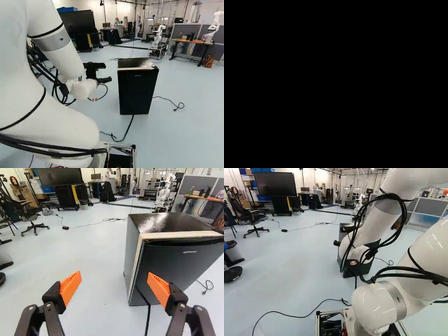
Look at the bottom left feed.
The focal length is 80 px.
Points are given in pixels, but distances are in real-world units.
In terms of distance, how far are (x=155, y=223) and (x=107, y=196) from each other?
5.88 metres

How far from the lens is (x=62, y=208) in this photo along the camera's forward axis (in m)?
4.33

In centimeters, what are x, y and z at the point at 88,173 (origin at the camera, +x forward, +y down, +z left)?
(538.0, -540.0, 177.2)

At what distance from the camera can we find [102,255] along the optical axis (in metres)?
1.51

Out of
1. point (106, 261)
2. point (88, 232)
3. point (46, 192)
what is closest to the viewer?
point (106, 261)

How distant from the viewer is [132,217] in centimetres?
60.2

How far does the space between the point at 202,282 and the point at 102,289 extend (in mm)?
1302

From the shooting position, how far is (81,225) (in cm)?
256.8

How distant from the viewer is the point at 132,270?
2.038 ft

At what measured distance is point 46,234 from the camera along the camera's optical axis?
7.086 ft

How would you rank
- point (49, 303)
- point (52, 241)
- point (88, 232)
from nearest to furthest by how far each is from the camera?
point (49, 303)
point (52, 241)
point (88, 232)

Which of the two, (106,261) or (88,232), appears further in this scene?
(88,232)

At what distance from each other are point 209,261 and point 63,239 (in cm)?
236.2

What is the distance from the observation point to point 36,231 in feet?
7.59

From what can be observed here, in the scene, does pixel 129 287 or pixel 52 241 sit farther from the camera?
pixel 52 241

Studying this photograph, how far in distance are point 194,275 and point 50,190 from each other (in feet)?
19.95

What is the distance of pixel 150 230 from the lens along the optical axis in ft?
1.49

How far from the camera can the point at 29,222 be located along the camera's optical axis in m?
2.90

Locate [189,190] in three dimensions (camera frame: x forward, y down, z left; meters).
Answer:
(2.371, -1.904, -2.194)

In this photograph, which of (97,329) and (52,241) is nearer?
(97,329)

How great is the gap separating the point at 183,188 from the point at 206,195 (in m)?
0.70

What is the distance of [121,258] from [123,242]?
535 millimetres

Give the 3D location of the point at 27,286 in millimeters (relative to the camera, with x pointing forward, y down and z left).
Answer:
(1045, 397, 1127)
